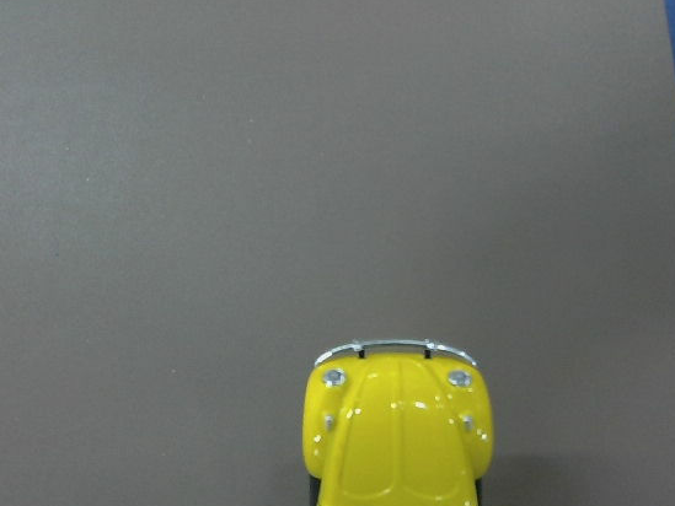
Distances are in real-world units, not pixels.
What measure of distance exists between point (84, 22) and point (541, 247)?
22.1cm

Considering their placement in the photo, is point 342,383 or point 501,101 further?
point 501,101

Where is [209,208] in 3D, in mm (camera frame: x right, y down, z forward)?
(-52, -18, 236)

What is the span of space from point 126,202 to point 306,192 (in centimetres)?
7.5

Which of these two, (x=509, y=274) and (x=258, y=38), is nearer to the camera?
(x=509, y=274)

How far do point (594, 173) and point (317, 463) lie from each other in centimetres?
16.7

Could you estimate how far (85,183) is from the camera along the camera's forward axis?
24.1 cm

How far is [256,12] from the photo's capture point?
0.837ft

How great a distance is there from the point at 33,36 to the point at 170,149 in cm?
8.5

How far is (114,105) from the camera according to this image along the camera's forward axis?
0.249 meters

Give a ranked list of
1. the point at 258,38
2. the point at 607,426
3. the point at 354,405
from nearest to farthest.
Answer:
the point at 354,405 < the point at 607,426 < the point at 258,38

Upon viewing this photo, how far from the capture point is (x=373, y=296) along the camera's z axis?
8.84 inches

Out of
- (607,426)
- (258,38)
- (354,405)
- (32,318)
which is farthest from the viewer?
(258,38)

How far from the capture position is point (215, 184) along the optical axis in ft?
0.782

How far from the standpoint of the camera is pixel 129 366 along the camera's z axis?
0.732ft

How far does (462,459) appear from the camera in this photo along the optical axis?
0.409ft

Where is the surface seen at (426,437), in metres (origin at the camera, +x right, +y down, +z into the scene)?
(0.019, 0.041, 0.124)

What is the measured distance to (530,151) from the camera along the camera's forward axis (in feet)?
0.769

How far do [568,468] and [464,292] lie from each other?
7.5 centimetres

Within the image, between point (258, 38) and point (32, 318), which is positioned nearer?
point (32, 318)

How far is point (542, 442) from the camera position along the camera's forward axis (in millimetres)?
209

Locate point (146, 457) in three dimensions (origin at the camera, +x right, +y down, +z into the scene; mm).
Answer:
(-71, 77, 215)

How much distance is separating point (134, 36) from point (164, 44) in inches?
0.56
